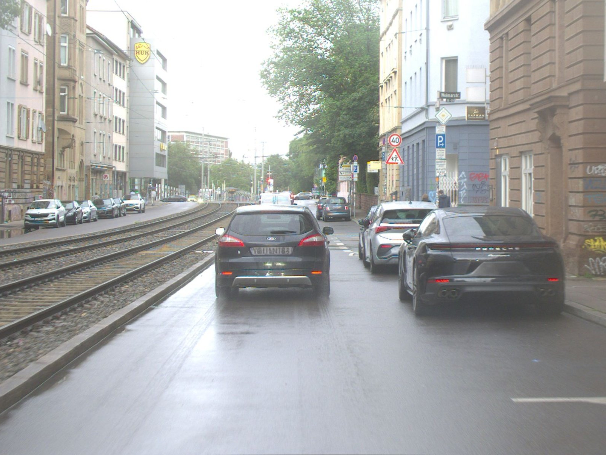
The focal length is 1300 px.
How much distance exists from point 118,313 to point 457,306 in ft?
14.1

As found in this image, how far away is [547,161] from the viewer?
102 feet

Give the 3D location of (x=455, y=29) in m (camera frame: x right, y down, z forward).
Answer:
(6.46, -8.37, 55.07)

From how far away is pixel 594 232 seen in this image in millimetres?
25971

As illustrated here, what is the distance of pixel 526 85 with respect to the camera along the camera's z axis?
34029 mm

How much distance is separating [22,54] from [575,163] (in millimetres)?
55218

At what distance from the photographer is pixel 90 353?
1256 cm

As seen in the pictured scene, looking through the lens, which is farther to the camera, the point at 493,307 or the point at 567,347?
the point at 493,307

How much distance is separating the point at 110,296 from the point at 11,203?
55389 millimetres

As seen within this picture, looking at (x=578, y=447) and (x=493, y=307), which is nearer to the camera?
(x=578, y=447)

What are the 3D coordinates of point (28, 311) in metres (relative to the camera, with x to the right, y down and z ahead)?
(-3.77, 1.15, 17.92)

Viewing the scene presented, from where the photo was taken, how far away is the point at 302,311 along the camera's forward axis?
17.2 meters

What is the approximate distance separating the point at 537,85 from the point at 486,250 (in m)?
17.3

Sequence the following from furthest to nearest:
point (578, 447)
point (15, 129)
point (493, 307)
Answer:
point (15, 129) > point (493, 307) > point (578, 447)

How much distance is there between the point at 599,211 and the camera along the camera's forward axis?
84.9 ft

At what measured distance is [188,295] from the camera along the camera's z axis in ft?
66.6

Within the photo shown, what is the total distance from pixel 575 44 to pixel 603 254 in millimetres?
5078

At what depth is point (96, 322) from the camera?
15.7 m

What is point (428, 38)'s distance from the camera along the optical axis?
62045 millimetres

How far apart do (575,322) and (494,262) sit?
4.03 feet

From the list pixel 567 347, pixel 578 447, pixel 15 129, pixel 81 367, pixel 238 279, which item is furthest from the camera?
pixel 15 129

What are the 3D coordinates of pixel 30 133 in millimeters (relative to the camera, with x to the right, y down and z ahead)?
(-16605, -5678, 79144)
